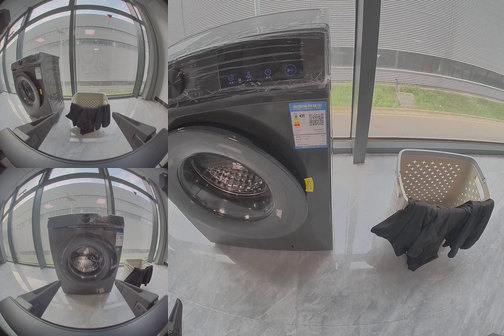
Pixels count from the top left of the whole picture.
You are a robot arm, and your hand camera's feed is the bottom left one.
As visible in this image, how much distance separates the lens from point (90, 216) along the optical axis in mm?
340

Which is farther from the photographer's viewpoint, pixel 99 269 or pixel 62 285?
pixel 62 285

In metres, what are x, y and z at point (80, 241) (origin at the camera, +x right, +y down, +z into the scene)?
(-0.020, -0.065, 0.370)

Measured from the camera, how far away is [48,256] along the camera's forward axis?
3.845 feet

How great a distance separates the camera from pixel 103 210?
85.1 cm

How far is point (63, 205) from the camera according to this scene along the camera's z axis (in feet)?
2.757

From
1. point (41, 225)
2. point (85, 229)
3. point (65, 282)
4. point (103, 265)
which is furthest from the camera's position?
point (41, 225)

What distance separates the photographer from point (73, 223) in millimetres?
350

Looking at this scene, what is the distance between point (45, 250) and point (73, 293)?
1.049 meters

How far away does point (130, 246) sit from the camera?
3.404 ft

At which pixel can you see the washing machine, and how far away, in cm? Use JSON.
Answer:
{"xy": [86, 253], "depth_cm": 44.0}

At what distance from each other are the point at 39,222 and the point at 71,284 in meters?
1.315

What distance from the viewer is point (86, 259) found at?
461 millimetres

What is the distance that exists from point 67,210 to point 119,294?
1.533 meters

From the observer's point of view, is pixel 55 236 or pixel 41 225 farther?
pixel 41 225

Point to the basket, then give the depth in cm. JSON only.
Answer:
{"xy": [134, 265], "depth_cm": 69.2}

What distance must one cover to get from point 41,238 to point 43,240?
0.221ft

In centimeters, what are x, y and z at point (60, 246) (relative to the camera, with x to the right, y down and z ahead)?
(-16.0, -3.6, 37.7)

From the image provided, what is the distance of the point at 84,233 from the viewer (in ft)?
1.122
